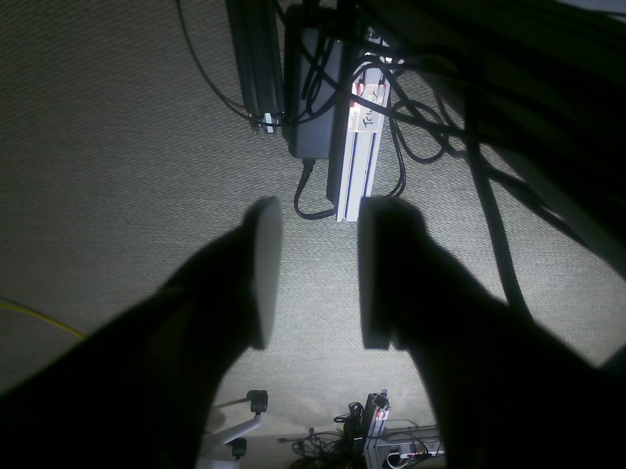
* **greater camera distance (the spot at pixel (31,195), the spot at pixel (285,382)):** the spot at pixel (285,382)
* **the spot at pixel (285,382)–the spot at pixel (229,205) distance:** 66.3 cm
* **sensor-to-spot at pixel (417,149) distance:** 62.8 cm
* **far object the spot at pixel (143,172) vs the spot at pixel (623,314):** the spot at pixel (623,314)
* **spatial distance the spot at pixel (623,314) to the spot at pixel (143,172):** 126.0 cm
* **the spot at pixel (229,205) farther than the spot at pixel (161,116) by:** 11.0 cm
